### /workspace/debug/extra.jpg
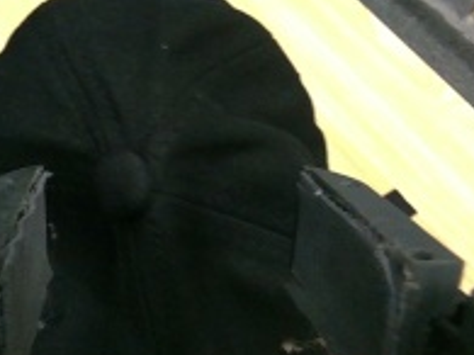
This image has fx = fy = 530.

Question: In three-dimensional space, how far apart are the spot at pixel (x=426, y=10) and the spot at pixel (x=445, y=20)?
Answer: Roughly 5.3 cm.

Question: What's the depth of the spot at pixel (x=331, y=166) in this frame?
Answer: Roughly 45.7 cm.

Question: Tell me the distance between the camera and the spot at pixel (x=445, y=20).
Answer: Roughly 148.7 cm.

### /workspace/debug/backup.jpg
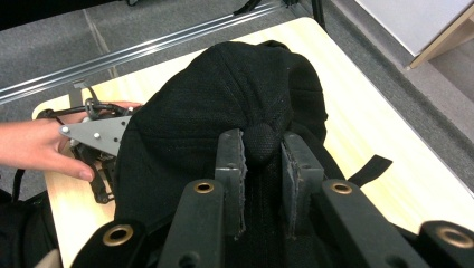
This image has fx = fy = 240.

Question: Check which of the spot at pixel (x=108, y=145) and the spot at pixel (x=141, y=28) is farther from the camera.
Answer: The spot at pixel (x=141, y=28).

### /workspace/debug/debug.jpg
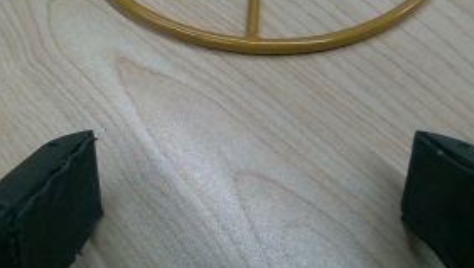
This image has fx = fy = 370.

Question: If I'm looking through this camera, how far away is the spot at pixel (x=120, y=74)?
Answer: Roughly 11.8 cm.

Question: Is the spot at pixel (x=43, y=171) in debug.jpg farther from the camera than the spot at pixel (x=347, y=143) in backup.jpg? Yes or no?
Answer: No.

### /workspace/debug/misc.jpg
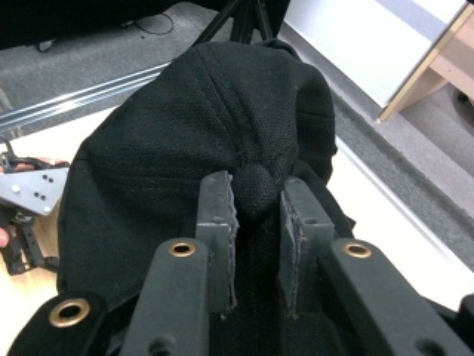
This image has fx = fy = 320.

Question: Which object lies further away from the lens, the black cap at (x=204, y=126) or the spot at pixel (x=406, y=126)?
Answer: The spot at pixel (x=406, y=126).

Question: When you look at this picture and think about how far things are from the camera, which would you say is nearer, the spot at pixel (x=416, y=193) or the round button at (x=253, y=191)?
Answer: The round button at (x=253, y=191).

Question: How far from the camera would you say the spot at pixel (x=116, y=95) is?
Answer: Roughly 137.9 cm.

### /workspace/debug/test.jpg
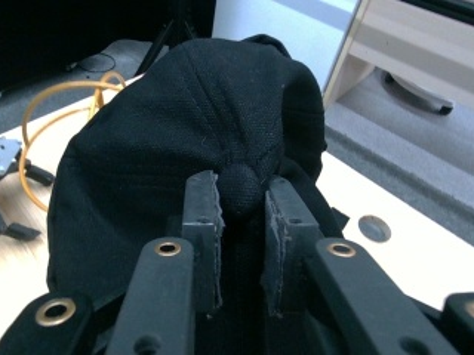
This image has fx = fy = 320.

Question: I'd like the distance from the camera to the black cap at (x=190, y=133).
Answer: Roughly 11.0 cm.

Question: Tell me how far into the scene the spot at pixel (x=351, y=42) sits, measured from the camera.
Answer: Roughly 142.9 cm.

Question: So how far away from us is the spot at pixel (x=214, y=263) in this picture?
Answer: Roughly 7.8 cm.

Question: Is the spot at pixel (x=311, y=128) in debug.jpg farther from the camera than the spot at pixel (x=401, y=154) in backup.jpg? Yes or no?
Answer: No.

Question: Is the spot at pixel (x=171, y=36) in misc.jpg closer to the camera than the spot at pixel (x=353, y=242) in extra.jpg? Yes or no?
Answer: No.

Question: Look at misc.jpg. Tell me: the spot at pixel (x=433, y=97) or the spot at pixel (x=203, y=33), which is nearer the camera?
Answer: The spot at pixel (x=203, y=33).

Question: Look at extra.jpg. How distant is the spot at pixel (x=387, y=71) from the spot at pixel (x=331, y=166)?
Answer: Roughly 12.6 cm.

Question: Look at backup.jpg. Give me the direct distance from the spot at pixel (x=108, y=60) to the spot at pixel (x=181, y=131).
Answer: Roughly 132.8 cm.

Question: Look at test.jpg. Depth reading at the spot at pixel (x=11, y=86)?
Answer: Roughly 140.0 cm.

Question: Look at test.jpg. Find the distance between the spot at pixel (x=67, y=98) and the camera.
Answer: Roughly 152.6 cm.

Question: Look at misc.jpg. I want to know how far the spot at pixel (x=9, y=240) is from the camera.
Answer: Roughly 33.0 cm.

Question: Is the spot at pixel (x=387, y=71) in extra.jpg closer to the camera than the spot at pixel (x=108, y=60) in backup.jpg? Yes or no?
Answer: Yes.

